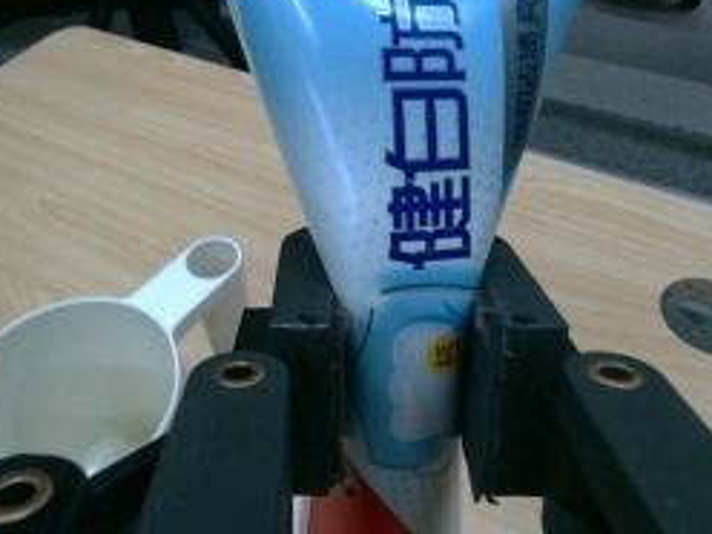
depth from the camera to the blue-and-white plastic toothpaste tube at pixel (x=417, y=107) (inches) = 2.9
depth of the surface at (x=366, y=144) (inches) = 3.0
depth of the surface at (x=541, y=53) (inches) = 3.0
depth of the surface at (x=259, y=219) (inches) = 14.9
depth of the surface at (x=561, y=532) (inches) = 2.9
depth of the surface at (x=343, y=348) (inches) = 3.3
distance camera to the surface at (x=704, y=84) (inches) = 56.4
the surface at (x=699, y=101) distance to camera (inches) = 54.8
